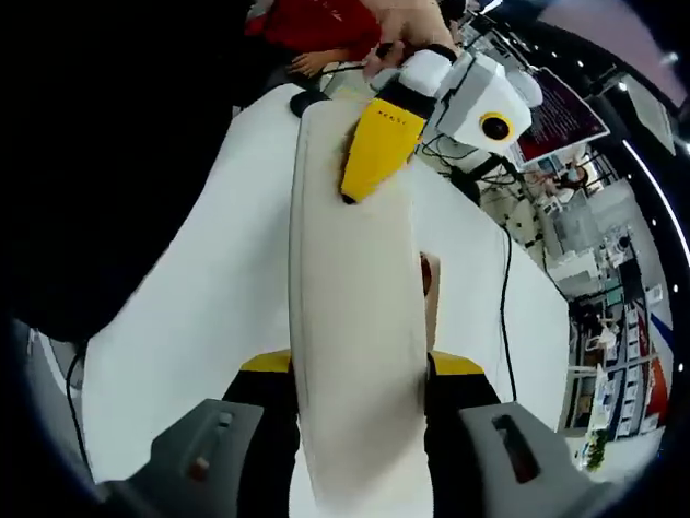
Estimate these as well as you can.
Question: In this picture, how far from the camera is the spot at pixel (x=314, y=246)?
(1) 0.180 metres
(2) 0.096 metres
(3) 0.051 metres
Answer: (2)

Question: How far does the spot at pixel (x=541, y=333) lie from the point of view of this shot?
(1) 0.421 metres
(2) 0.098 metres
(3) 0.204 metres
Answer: (1)

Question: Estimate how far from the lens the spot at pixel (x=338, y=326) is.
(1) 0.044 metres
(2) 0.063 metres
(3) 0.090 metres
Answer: (3)

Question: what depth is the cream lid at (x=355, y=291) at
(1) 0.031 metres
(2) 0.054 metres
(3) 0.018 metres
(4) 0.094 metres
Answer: (4)

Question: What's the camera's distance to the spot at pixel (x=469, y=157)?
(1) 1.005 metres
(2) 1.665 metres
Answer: (2)

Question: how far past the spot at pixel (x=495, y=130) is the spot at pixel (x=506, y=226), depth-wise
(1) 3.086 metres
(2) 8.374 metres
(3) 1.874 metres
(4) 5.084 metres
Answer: (3)

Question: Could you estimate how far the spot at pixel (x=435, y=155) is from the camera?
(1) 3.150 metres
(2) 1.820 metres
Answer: (2)

